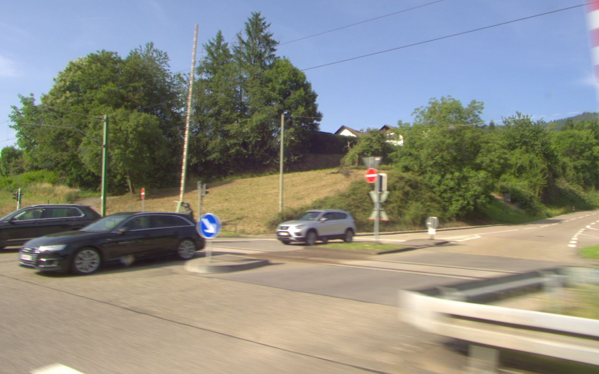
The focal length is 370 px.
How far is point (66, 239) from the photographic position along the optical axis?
8.58 m

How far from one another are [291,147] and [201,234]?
3722cm

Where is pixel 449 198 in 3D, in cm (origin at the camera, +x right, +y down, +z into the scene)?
(1678, 120, 4067)

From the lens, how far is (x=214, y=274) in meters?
8.60

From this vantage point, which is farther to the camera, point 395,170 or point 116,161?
point 395,170

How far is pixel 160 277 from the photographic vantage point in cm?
825

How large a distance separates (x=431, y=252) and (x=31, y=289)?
41.5ft

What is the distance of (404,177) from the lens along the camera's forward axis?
38.6 m

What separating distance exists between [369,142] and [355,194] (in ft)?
36.8

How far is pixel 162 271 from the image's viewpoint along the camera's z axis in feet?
29.7

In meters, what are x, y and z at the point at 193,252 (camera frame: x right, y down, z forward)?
(-3.23, 1.94, 11.37)

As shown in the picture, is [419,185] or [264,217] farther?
[419,185]

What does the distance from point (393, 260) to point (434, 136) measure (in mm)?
32059

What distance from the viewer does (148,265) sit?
1008 centimetres

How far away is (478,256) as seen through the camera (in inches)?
540

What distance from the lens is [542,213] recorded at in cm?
5595

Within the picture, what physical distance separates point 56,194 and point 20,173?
2297cm

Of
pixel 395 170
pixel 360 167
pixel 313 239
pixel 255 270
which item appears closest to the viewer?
pixel 255 270

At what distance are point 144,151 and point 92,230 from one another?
30469mm

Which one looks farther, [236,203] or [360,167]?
[360,167]

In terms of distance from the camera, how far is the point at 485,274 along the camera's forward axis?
882 centimetres

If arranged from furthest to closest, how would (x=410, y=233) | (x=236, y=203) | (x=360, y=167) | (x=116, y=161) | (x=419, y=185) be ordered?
(x=360, y=167) > (x=419, y=185) > (x=116, y=161) > (x=236, y=203) > (x=410, y=233)

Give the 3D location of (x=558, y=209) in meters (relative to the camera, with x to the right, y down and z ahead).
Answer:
(47.15, 3.98, 65.49)
